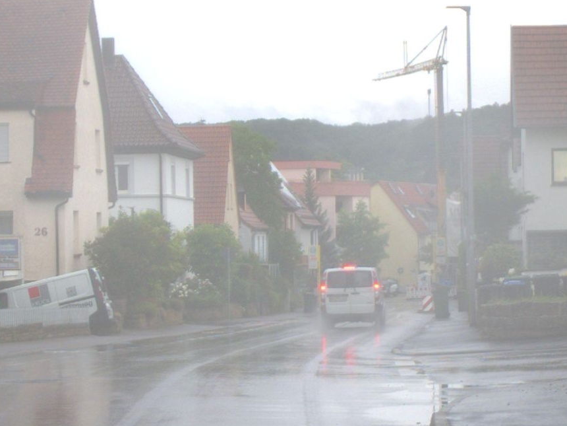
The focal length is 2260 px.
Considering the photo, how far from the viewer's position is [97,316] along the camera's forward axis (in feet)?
191

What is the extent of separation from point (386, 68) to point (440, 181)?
1.01 m

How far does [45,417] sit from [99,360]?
27.1 feet

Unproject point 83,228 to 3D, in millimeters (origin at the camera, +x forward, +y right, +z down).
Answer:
(70185, -6227, 483)

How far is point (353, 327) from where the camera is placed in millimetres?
67554

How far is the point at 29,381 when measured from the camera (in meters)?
70.1

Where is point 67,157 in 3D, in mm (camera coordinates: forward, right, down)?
(70348, -6730, -1727)

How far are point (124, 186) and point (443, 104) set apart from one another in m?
60.2

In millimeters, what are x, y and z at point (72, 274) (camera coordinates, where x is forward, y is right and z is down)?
(62736, -5878, 1694)

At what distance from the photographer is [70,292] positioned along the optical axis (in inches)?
2467

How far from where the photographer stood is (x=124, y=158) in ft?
257

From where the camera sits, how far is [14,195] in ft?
231

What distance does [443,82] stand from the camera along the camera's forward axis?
18.2 meters

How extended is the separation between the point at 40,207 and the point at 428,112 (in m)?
52.8

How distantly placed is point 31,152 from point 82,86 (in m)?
2.80

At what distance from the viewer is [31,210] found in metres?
70.6

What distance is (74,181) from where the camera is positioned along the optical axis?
70.0 metres
